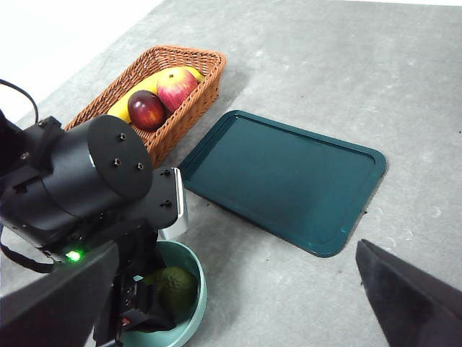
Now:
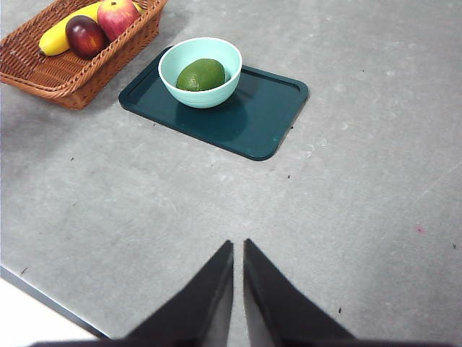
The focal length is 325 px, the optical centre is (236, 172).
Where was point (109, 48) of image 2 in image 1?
[165, 125]
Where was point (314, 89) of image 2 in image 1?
[394, 158]
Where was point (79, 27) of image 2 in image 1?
[139, 103]
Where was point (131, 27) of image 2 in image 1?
[188, 99]
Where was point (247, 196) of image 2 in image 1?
[308, 308]
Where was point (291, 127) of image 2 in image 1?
[365, 212]
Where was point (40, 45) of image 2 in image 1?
hidden
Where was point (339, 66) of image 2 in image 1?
[427, 126]
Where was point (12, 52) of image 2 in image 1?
hidden
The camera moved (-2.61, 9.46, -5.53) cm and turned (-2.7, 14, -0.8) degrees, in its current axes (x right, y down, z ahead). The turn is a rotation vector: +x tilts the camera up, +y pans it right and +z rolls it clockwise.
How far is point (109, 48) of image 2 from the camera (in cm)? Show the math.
In image 1: (165, 125)
Lens distortion: small
Without the rotation = (165, 125) rotated by (2.7, -14, 0.8) degrees = (75, 103)
Parallax in y = 103 - 48 = 55 px
Pixels from centre = 103 - 172 = -69 px
Depth = (focal length · move down - pixels from centre · move ahead) / parallax = (325 · 9.46 - (-69) · (-5.53)) / 55 = (3074.5 - 381.57) / 55 = 2692.93 / 55 = 49.0 cm
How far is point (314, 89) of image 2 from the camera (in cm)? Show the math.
In image 1: (394, 158)
Lens distortion: small
Without the rotation = (394, 158) rotated by (2.7, -14, 0.8) degrees = (305, 146)
Parallax in y = 146 - 89 = 57 px
Pixels from centre = 146 - 172 = -26 px
Depth = (focal length · move down - pixels from centre · move ahead) / parallax = (325 · 9.46 - (-26) · (-5.53)) / 57 = (3074.5 - 143.78) / 57 = 2930.72 / 57 = 51.4 cm
